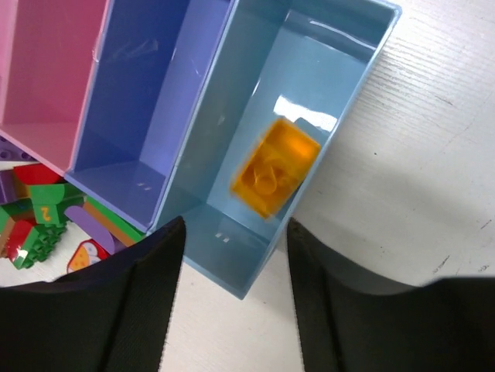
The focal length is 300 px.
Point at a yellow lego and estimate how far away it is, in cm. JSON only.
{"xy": [279, 164], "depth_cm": 18.7}
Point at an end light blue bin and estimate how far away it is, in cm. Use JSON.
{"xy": [295, 60], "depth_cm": 21.0}
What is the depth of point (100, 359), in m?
0.071
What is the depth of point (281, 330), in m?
0.263
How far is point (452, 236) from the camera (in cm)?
20.3
